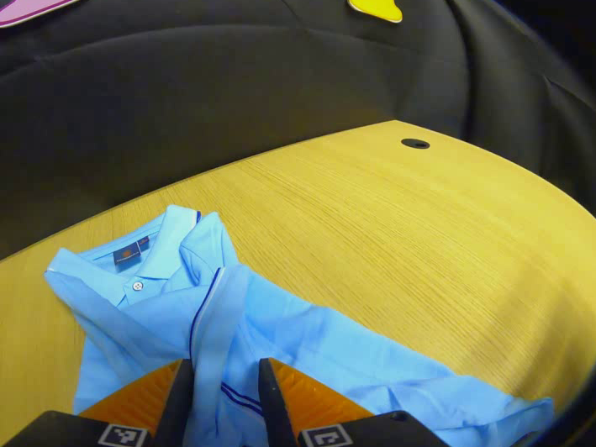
Which of the light blue polo shirt at (329, 346) and the wooden table at (448, 237) is the camera farther from? Reply in plain English.
the wooden table
How far off is the spot at (35, 241) from whoever took this picture? Give it in cm. Reply in plain English.
That's 23.7 cm.
What's the camera's distance to the spot at (394, 391)? Give it in cm. Reply in plain English.
11.8 cm.
From where the camera is, is the spot at (208, 123) the more distant one compared to the spot at (54, 113)? Yes or no?
Yes
